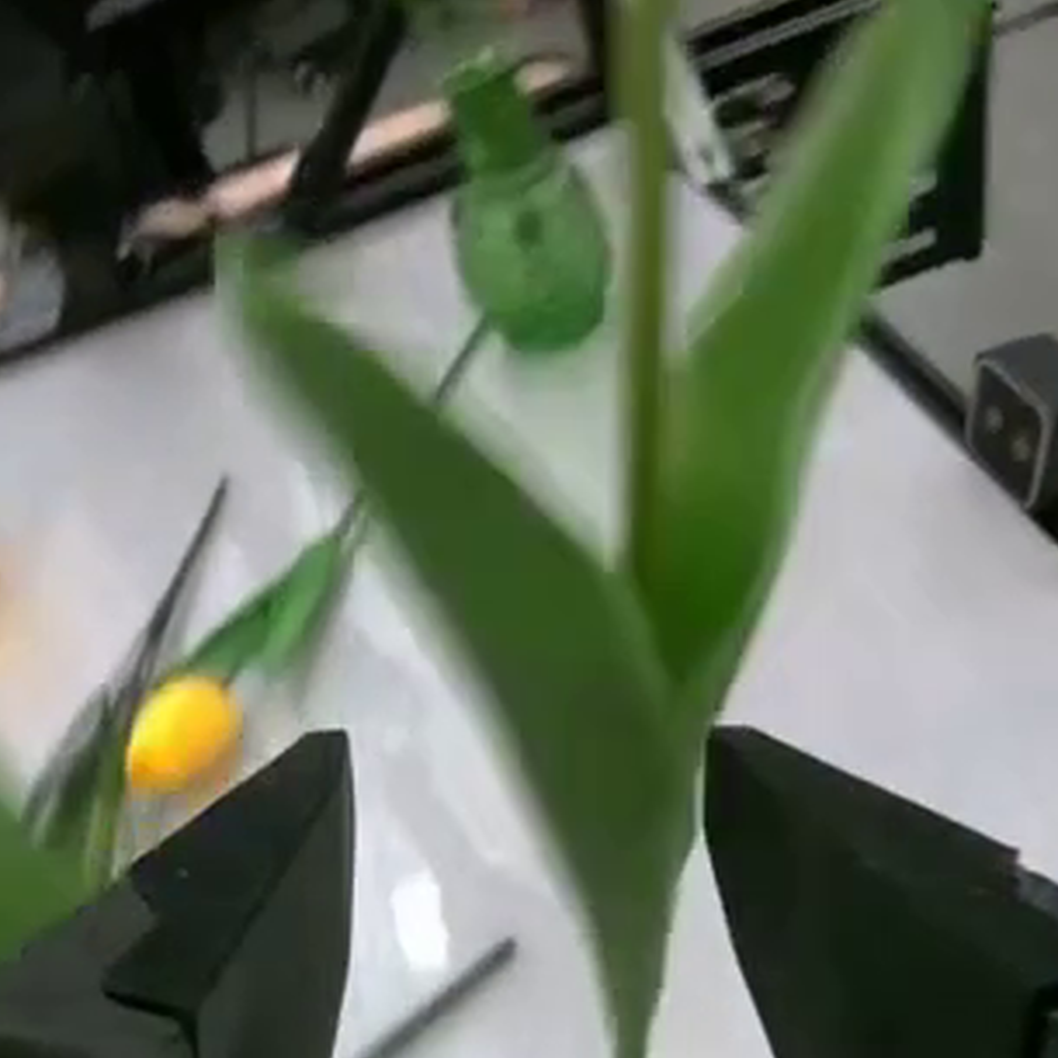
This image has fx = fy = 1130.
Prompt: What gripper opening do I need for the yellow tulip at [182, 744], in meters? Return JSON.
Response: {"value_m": 0.039}

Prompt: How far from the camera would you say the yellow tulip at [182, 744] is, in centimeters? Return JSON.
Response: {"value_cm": 41.1}

